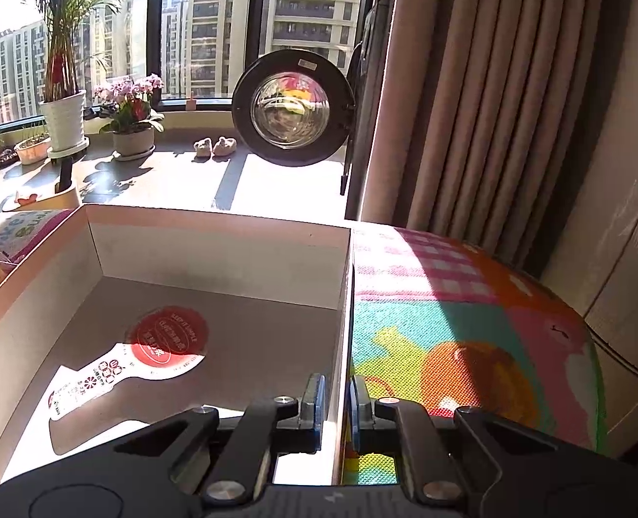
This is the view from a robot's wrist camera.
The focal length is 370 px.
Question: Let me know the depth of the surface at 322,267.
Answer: 24.6 cm.

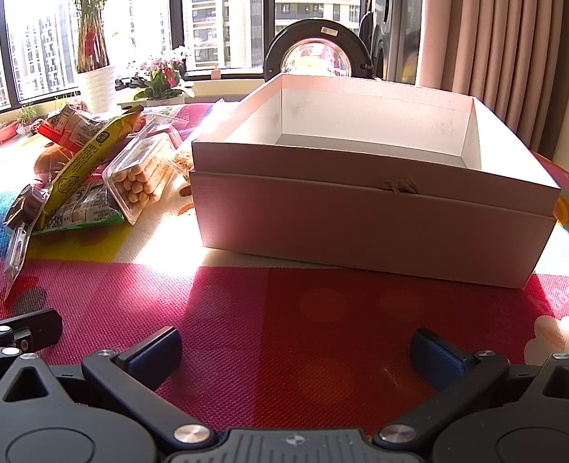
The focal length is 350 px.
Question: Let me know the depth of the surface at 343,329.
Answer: 16.5 cm.

